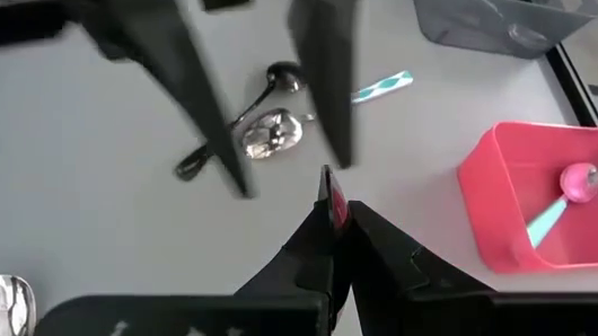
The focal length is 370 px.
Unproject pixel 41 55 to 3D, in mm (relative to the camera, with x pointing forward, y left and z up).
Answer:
(325, 226, 99)

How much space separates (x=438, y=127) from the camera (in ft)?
1.26

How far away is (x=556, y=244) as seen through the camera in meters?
0.35

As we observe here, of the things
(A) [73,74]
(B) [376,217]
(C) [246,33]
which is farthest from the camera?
(C) [246,33]

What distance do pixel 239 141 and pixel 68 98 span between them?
0.15m

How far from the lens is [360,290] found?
0.289 ft

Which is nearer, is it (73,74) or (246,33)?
(73,74)

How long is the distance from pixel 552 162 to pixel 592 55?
2173 mm

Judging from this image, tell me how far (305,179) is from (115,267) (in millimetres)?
160

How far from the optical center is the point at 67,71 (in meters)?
0.32

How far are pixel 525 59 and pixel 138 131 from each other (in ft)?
1.55

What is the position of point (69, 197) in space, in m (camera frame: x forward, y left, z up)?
(0.279, 0.171, -0.022)

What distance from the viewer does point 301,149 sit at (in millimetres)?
338

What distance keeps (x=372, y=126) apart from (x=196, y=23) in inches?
8.26

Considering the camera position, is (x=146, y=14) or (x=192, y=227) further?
(x=192, y=227)

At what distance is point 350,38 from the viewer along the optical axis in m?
0.12

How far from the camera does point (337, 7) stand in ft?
0.37

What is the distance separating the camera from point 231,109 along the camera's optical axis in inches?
13.38

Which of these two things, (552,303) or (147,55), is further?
(147,55)

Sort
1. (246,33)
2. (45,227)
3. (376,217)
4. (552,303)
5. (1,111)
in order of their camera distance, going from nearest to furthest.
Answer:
(552,303), (376,217), (45,227), (1,111), (246,33)

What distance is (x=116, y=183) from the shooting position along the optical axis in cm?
29.1

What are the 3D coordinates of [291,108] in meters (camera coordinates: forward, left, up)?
(0.355, 0.007, 0.058)

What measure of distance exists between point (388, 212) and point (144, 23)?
271 mm
